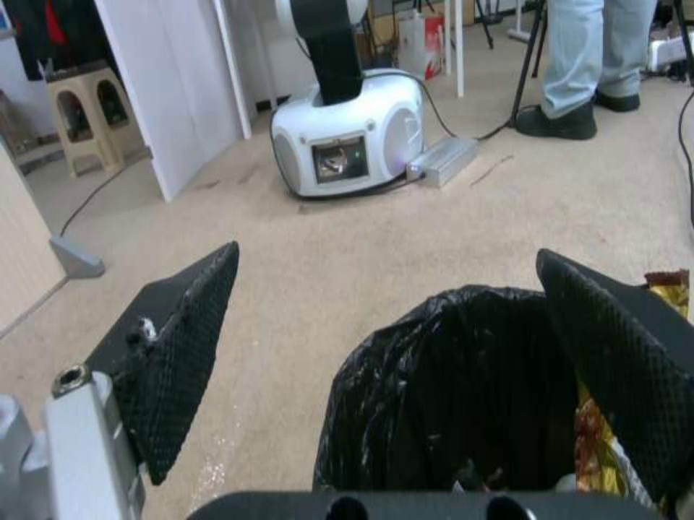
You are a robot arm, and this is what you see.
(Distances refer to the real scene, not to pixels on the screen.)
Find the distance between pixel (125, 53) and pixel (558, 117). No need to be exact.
1546 mm.
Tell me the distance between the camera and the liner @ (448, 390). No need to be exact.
267 mm.
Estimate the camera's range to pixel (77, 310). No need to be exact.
1029 mm.
